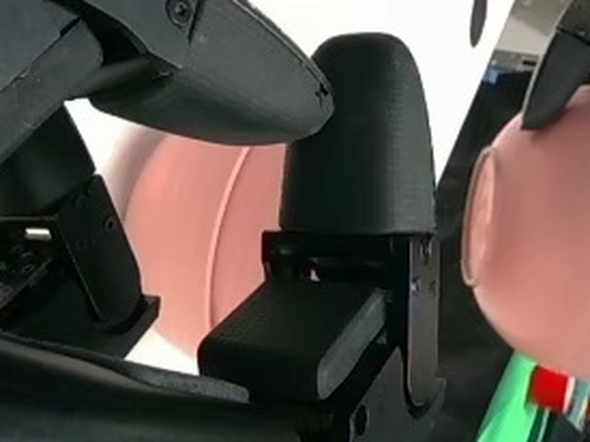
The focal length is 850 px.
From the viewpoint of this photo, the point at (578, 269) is 281mm away.
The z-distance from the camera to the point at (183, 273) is 312mm.
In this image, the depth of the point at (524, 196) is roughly 291mm.
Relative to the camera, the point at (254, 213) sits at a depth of 309mm.
